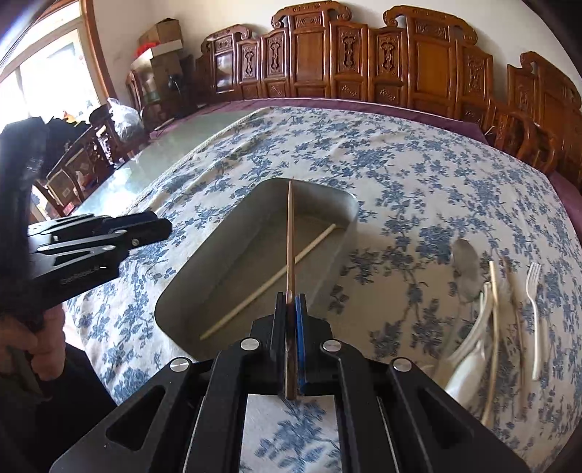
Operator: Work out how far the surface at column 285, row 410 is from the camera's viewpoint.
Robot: 14 centimetres
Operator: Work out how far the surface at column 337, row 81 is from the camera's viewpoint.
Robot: 105 centimetres
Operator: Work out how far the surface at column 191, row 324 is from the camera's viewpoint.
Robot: 20 centimetres
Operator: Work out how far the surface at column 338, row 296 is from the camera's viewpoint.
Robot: 21 centimetres
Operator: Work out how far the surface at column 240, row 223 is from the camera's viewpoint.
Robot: 25 centimetres
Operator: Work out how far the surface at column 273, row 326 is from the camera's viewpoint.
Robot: 9 centimetres
